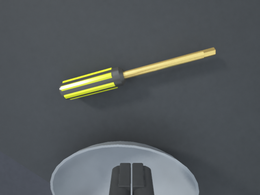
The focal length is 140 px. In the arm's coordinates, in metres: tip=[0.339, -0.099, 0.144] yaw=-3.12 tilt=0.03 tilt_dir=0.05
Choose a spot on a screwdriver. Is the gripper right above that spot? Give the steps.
Screwdriver: pixel (120, 76)
Going straight down, the gripper lands at: (133, 115)
Offset right in the picture ~ -0.012 m
Offset up in the picture ~ 0.056 m
Picture right, in the arm's axes = (cos(yaw), sin(yaw)) = (cos(-3.12), sin(-3.12)) = (-1.000, -0.022)
Picture up, in the arm's axes = (-sin(yaw), cos(yaw)) = (0.022, -1.000)
Move = offset right * picture right + offset up * picture up = -0.012 * (-1.000, -0.022) + 0.056 * (0.022, -1.000) = (0.013, -0.056) m
Target = tip + move = (0.339, -0.099) + (0.013, -0.056) = (0.352, -0.155) m
Distance to move = sqrt(0.013**2 + (-0.056)**2) = 0.057 m
Lined up (within 0.02 m)? 0.057 >= 0.02, so no
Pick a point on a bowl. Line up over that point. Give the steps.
Bowl: pixel (101, 161)
Going straight down, the gripper lands at: (133, 115)
Offset right in the picture ~ -0.046 m
Offset up in the picture ~ -0.079 m
Picture right, in the arm's axes = (cos(yaw), sin(yaw)) = (cos(-3.12), sin(-3.12)) = (-1.000, -0.022)
Picture up, in the arm's axes = (-sin(yaw), cos(yaw)) = (0.022, -1.000)
Move = offset right * picture right + offset up * picture up = -0.046 * (-1.000, -0.022) + (-0.079) * (0.022, -1.000) = (0.044, 0.080) m
Target = tip + move = (0.339, -0.099) + (0.044, 0.080) = (0.383, -0.019) m
Distance to move = sqrt(0.044**2 + 0.080**2) = 0.091 m
Lined up before the move (within 0.02 m)? 0.091 >= 0.02, so no
